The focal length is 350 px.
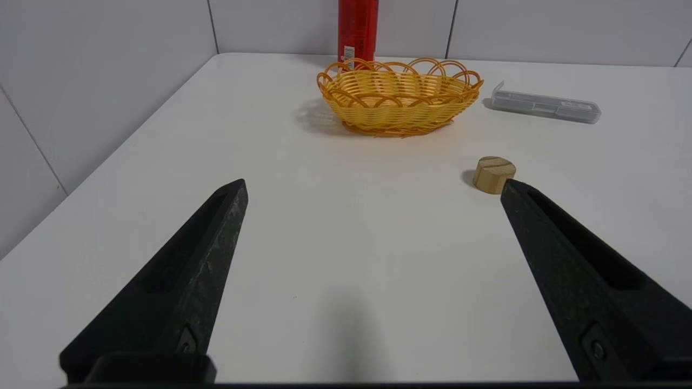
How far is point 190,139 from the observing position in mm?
373

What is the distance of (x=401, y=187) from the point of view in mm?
311

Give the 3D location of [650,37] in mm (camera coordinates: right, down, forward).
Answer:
(503, -263, 570)

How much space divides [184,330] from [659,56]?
811mm

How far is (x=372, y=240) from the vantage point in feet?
0.853

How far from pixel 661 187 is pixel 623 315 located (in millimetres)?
345

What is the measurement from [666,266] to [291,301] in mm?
264

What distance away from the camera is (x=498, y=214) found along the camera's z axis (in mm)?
284

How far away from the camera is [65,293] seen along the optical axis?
220 mm

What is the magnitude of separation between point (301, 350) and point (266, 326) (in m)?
0.027

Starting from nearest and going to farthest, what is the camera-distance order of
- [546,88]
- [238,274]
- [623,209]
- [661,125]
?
[238,274], [623,209], [661,125], [546,88]

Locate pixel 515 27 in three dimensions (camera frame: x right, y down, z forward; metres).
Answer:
(0.280, -0.279, 0.569)

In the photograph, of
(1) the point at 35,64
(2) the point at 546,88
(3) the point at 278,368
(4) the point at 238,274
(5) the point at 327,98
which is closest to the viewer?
(3) the point at 278,368

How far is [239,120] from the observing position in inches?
16.10

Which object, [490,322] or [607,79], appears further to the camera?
[607,79]

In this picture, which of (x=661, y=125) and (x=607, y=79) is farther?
(x=607, y=79)

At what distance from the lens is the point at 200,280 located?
0.082 m

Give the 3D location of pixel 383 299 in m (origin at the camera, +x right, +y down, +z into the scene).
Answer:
(0.024, 0.065, 0.221)

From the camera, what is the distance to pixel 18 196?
259 mm

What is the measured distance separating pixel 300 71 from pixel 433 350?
1.518ft

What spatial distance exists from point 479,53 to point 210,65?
45.2 cm

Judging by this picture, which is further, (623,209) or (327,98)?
(327,98)

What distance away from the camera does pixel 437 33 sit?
58.1 centimetres
